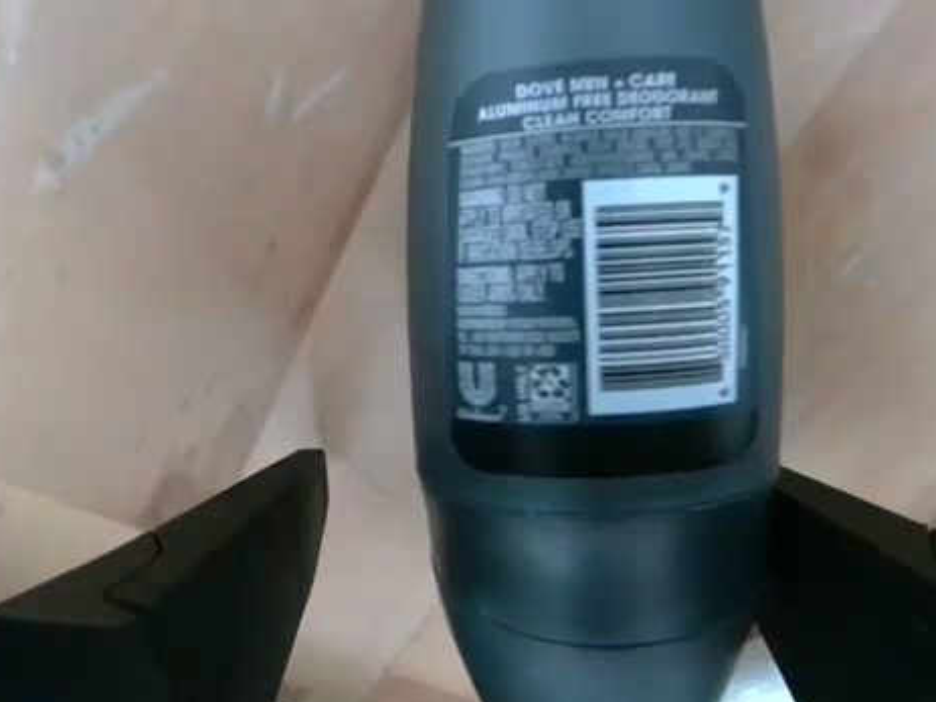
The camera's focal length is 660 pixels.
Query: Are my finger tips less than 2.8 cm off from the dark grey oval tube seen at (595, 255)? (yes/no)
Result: no
